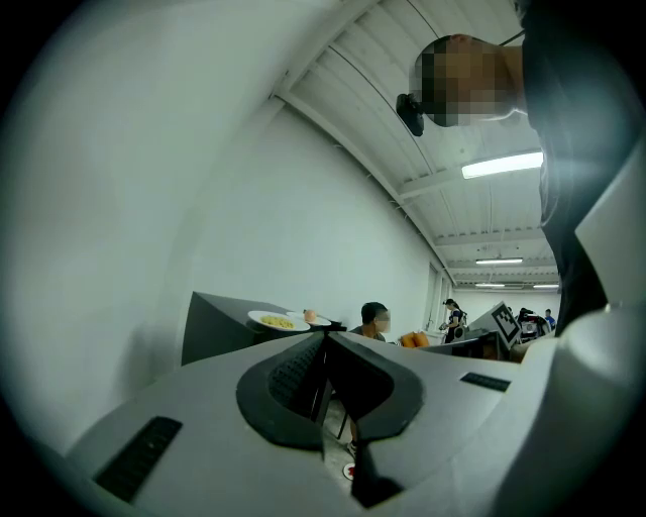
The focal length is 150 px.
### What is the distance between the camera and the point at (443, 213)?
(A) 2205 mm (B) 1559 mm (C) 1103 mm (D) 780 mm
A

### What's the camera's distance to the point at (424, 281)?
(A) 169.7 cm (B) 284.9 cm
B

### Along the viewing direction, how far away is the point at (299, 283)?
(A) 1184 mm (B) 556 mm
A

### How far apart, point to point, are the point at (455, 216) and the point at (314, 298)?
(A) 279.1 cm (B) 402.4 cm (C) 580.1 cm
A

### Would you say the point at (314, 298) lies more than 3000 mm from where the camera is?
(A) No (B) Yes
A

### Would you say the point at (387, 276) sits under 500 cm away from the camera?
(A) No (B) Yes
B

